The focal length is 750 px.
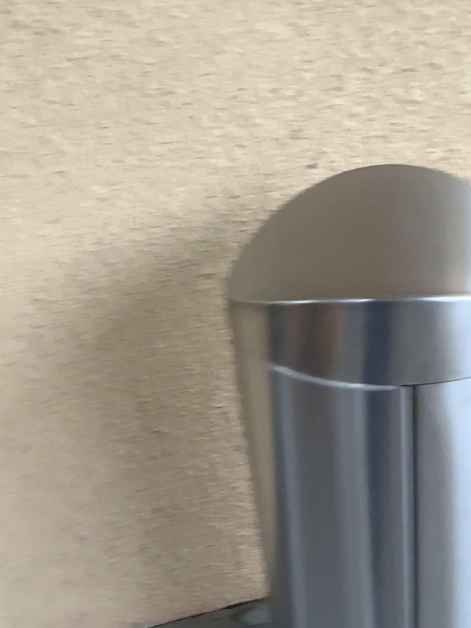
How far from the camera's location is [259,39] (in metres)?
1.16

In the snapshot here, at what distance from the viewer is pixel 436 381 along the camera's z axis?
77 cm

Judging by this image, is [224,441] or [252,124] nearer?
[252,124]

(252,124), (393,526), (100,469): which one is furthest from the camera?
(100,469)

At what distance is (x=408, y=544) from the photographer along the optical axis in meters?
0.89

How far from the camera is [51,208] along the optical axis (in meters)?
1.21

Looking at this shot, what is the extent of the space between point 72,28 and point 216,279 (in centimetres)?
48

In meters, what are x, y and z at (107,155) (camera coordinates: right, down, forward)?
(-0.20, -0.25, 1.19)

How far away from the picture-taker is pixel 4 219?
120 cm

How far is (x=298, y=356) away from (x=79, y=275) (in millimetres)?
593

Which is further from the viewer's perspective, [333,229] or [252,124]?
[252,124]

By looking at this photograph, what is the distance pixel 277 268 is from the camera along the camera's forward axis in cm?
84

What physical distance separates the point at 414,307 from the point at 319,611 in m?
0.46

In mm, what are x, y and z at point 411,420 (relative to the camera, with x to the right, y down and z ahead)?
(186, 113, 797)

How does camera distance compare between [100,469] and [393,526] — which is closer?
[393,526]

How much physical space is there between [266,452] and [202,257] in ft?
1.16

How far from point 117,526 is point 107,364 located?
39 cm

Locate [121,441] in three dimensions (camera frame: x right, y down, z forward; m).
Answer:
(-0.22, 0.25, 1.46)

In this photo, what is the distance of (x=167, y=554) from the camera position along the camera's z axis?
162cm

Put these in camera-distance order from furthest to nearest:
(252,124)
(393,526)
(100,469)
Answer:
1. (100,469)
2. (252,124)
3. (393,526)

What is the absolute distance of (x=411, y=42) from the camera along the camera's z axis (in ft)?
3.97

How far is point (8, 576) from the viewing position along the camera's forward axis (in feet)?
5.09

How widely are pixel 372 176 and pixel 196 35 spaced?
1.19 ft
